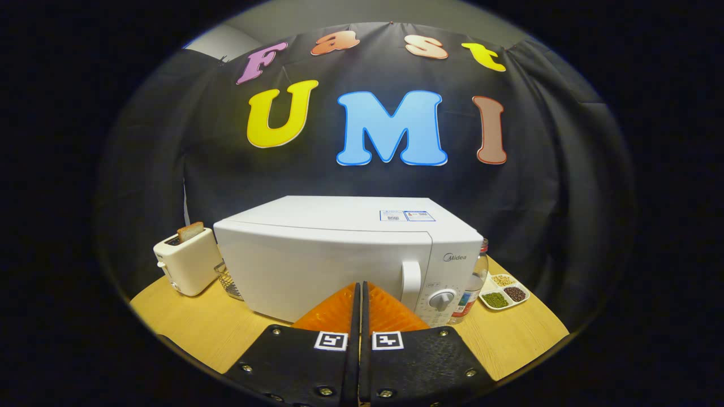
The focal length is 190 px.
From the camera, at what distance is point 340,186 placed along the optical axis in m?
0.602

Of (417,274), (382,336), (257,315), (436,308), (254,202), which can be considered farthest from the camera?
(254,202)

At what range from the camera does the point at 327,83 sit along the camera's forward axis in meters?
0.517

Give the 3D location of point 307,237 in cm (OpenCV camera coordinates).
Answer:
(-6.6, 3.3, 19.8)

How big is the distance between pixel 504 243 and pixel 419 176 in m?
0.433

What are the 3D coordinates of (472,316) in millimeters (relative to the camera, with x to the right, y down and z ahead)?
(224, 258, 286)

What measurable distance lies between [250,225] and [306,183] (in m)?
0.415

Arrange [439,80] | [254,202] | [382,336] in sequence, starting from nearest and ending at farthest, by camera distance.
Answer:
[382,336]
[439,80]
[254,202]

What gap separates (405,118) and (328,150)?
0.276 m

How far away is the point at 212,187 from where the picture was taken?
604 millimetres

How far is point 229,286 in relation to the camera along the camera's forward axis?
333 millimetres

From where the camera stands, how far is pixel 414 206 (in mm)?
337

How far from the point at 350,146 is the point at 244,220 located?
436mm

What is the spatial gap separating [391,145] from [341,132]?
0.173m

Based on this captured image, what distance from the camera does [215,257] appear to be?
1.367 ft

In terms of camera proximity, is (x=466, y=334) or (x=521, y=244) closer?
(x=466, y=334)

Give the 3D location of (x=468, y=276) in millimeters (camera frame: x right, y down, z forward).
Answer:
(132, 97, 202)

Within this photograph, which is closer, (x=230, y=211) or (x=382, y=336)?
(x=382, y=336)

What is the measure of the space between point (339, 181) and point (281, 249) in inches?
16.88

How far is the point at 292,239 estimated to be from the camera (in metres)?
0.199

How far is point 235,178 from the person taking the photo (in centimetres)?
60.3

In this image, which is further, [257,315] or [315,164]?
[315,164]

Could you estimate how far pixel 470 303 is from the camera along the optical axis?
0.834 ft
